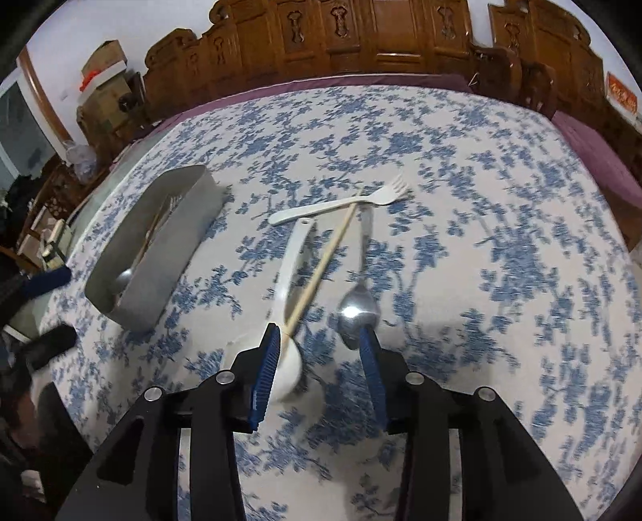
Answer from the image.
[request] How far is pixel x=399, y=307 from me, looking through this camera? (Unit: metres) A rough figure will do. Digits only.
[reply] 0.18
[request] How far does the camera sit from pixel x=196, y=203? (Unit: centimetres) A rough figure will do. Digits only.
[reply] 25
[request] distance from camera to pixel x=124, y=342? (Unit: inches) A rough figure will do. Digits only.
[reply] 8
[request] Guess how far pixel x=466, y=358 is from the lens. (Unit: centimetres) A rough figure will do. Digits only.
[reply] 14
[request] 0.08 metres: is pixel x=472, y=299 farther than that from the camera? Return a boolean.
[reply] true
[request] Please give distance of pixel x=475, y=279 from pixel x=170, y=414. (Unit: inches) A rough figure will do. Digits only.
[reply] 8
